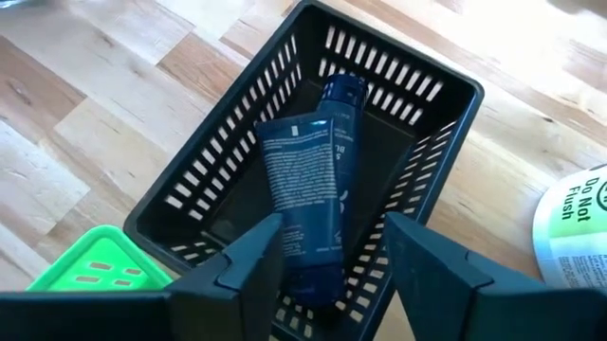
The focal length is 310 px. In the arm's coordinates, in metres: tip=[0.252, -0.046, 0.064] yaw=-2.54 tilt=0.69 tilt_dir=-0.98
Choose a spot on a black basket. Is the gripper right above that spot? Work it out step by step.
Black basket: pixel (180, 193)
Going straight down, the gripper lands at: (330, 237)
Error right in the picture ≈ -0.073 m
Error up in the picture ≈ 0.019 m
Picture right, in the arm's axes = (cos(yaw), sin(yaw)) = (cos(-2.54), sin(-2.54)) = (-0.824, -0.566)
Picture up, in the arm's axes = (-sin(yaw), cos(yaw)) = (0.566, -0.824)
Move = error right * picture right + error up * picture up = -0.073 * (-0.824, -0.566) + 0.019 * (0.566, -0.824) = (0.071, 0.026) m
New position = tip + move = (0.252, -0.046) + (0.071, 0.026) = (0.323, -0.020) m
Distance to move = sqrt(0.071^2 + 0.026^2) = 0.076 m
Lined up (within 0.02 m)? 0.076 >= 0.02, so no
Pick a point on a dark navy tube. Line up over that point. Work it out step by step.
Dark navy tube: pixel (308, 205)
Going straight down, the gripper lands at: (330, 237)
Error right in the picture ≈ -0.011 m
Error up in the picture ≈ 0.016 m
Picture right, in the arm's axes = (cos(yaw), sin(yaw)) = (cos(-2.54), sin(-2.54)) = (-0.824, -0.566)
Picture up, in the arm's axes = (-sin(yaw), cos(yaw)) = (0.566, -0.824)
Move = error right * picture right + error up * picture up = -0.011 * (-0.824, -0.566) + 0.016 * (0.566, -0.824) = (0.018, -0.007) m
New position = tip + move = (0.252, -0.046) + (0.018, -0.007) = (0.270, -0.053) m
Distance to move = sqrt(0.018^2 + (-0.007)^2) = 0.019 m
Lined up to begin with (within 0.02 m)? 0.019 < 0.02, so yes
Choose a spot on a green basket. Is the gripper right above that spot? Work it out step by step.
Green basket: pixel (95, 260)
Going straight down, the gripper lands at: (330, 237)
Error right in the picture ≈ -0.101 m
Error up in the picture ≈ -0.013 m
Picture right, in the arm's axes = (cos(yaw), sin(yaw)) = (cos(-2.54), sin(-2.54)) = (-0.824, -0.566)
Picture up, in the arm's axes = (-sin(yaw), cos(yaw)) = (0.566, -0.824)
Move = error right * picture right + error up * picture up = -0.101 * (-0.824, -0.566) + (-0.013) * (0.566, -0.824) = (0.076, 0.068) m
New position = tip + move = (0.252, -0.046) + (0.076, 0.068) = (0.328, 0.022) m
Distance to move = sqrt(0.076^2 + 0.068^2) = 0.102 m
Lined up (within 0.02 m)? 0.102 >= 0.02, so no
